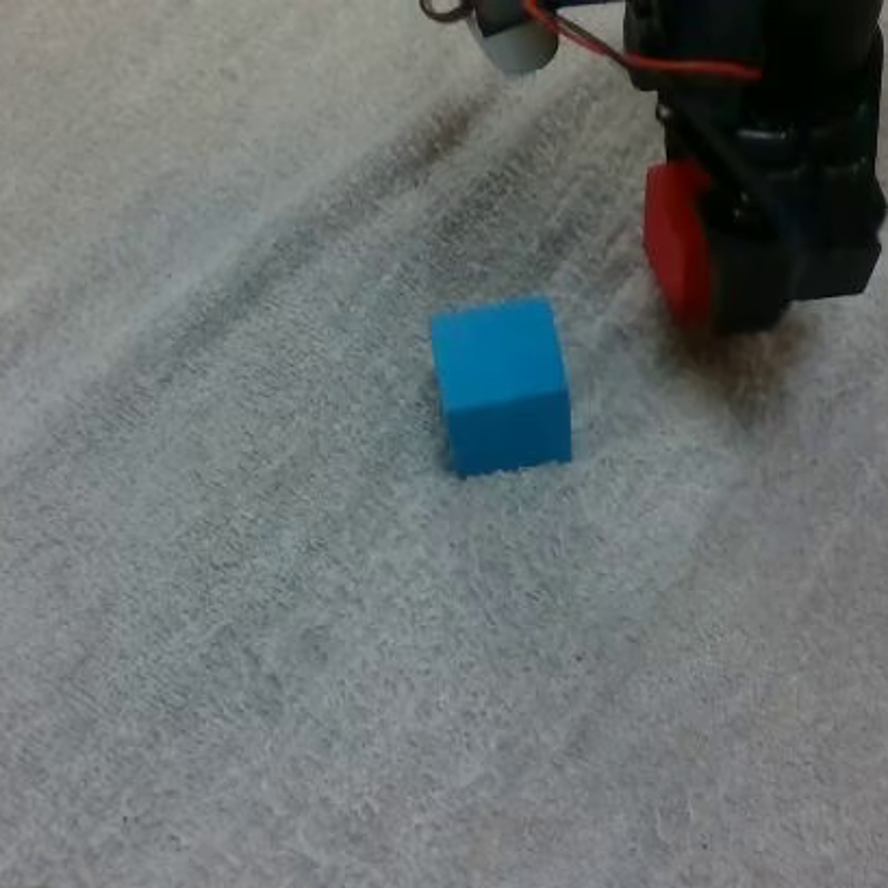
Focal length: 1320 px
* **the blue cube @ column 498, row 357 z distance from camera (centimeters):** 39.3
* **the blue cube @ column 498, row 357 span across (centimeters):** 3.7
